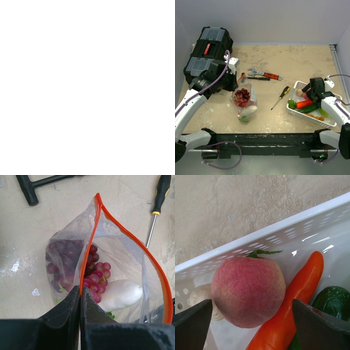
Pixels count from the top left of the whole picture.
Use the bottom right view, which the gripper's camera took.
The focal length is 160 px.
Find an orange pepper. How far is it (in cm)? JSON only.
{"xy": [300, 291], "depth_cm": 15.7}
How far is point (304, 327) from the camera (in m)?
0.110
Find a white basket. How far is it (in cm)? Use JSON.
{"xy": [216, 253], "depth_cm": 12.2}
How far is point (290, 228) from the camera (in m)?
0.113
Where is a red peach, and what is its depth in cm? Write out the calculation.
Pixel: (247, 295)
Edges: (211, 291), (284, 294)
Size in the image = √((284 − 211)² + (294 − 291)²) = 73 px
Actual size ≈ 6.5 cm
Distance = focal length × actual size / size in the image = 160 × 6.5 / 73 = 14.2 cm
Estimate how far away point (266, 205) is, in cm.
19.0
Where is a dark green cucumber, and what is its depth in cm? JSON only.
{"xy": [333, 298], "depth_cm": 14.4}
